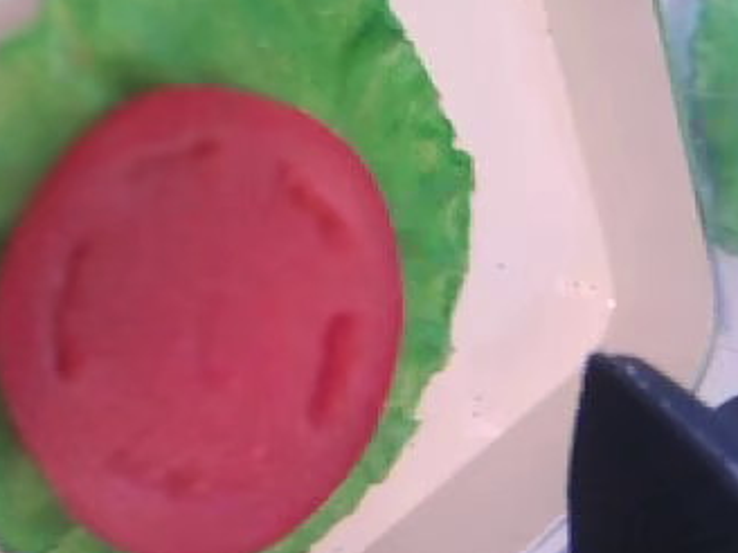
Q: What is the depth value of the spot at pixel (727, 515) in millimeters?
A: 100 millimetres.
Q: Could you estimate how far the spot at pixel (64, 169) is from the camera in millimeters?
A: 173 millimetres.
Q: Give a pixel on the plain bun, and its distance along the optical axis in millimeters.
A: I'd need a view that shows the plain bun, and this one doesn't.
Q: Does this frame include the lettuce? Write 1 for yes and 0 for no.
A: 1
